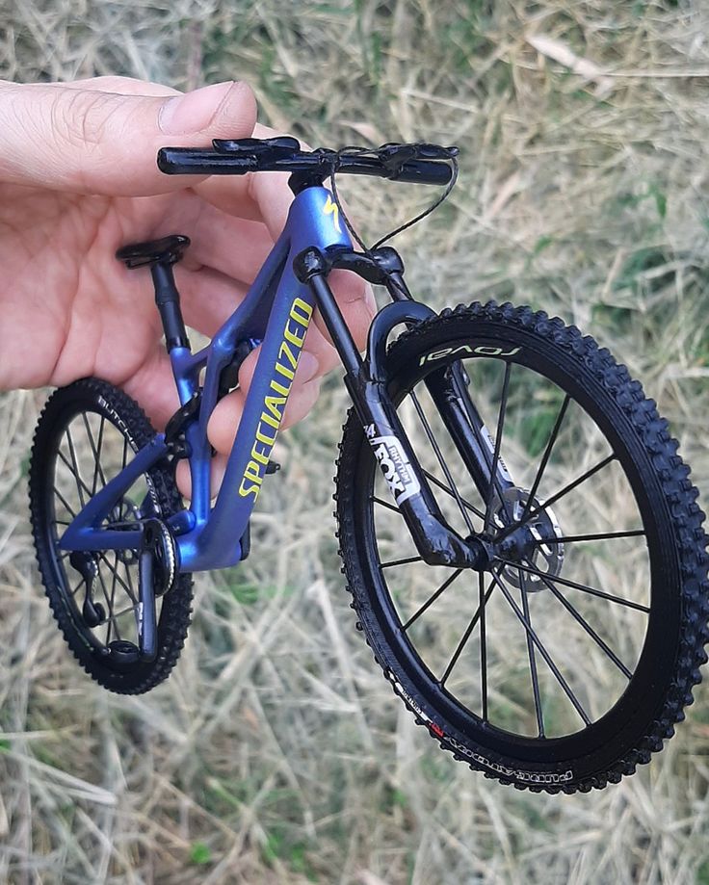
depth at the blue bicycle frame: 0.280 m
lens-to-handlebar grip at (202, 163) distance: 0.258 m
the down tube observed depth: 0.281 m
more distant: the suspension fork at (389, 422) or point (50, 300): point (50, 300)
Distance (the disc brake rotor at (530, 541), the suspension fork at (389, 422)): 0.031 m
